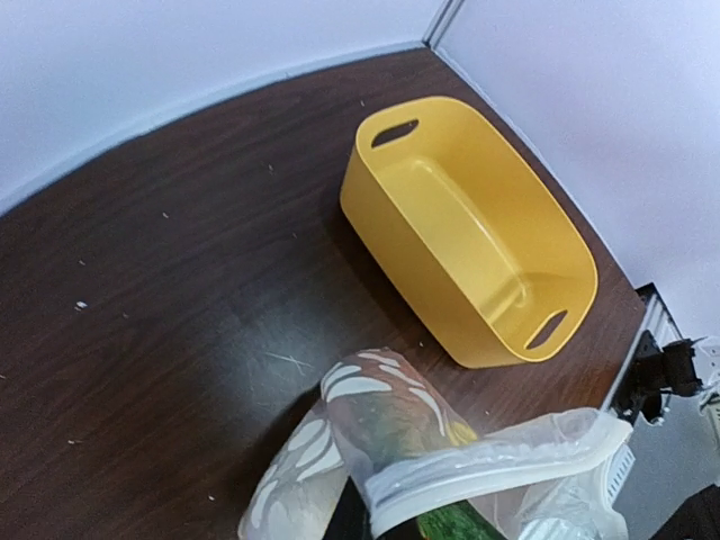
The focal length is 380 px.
**From the spot at pixel x=79, y=402, how far is the spot at pixel x=61, y=321?
A) 8.7 cm B) 17.3 cm C) 4.4 cm**
A

**Quick one: depth of the spot at pixel x=430, y=362?
A) 19.9 cm B) 62.3 cm C) 42.6 cm D) 29.2 cm**
C

**How far does the camera sit from the spot at pixel x=79, y=402?
A) 98.6 cm B) 53.0 cm C) 28.5 cm**
C

